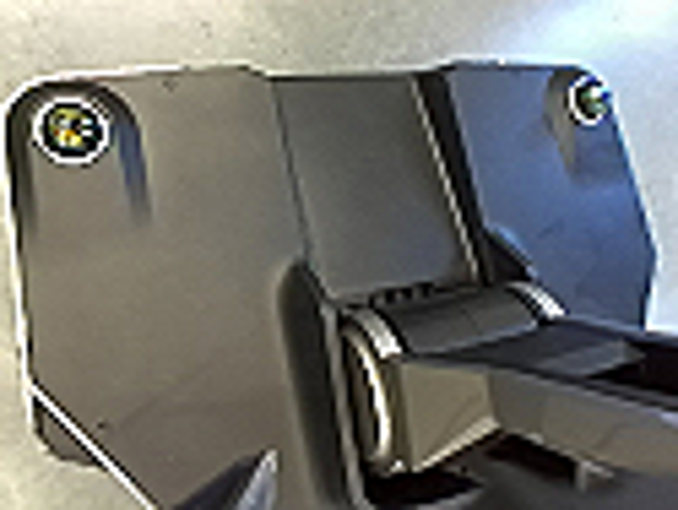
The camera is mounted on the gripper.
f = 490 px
depth gap the spot at pixel (480, 40) vs the spot at pixel (572, 279) (centimetres)	36.5
depth gap the spot at pixel (648, 62) vs the spot at pixel (89, 366) (centimetres)	65.9
depth gap the spot at pixel (507, 149) vs the spot at pixel (382, 344) (centimetres)	17.9
camera depth of the spot at pixel (284, 306) (centimetres)	41.8
